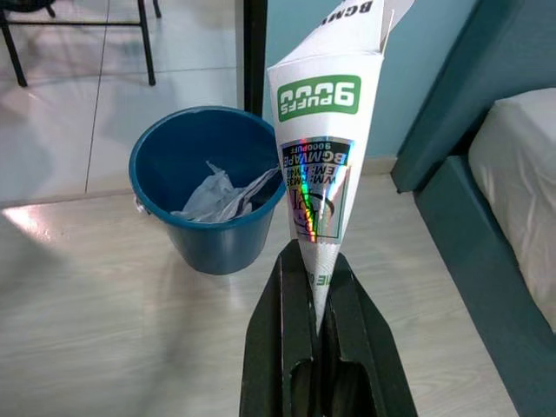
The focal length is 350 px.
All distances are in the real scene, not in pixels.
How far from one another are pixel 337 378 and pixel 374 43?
69 mm

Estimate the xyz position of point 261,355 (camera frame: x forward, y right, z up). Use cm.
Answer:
(7.1, -0.3, -3.1)

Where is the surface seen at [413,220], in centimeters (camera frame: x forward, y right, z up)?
(96.8, 36.6, -5.0)

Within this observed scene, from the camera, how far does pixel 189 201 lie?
845mm

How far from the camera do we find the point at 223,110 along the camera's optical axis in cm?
73.6

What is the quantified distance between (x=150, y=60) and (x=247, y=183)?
62.5cm

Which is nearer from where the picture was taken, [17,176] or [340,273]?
[340,273]

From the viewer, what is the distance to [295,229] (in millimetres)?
78

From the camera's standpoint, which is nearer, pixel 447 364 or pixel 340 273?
pixel 340 273

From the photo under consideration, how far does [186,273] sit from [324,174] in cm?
81.9

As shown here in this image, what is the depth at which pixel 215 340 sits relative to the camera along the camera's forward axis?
76.4cm

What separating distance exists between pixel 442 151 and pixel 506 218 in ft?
0.775

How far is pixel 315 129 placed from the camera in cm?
7.1

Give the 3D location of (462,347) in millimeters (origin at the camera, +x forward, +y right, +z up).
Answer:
(784, 409, -326)

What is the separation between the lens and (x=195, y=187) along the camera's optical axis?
854mm

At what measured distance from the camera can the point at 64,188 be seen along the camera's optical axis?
932mm

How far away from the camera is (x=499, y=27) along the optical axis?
2.012 ft

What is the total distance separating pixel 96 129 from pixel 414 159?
920 mm

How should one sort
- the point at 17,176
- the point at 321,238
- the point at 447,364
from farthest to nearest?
the point at 17,176 > the point at 447,364 > the point at 321,238

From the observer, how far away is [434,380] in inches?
29.21

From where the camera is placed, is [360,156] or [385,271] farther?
[385,271]

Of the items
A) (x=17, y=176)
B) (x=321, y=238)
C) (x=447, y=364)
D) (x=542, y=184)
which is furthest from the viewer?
(x=17, y=176)
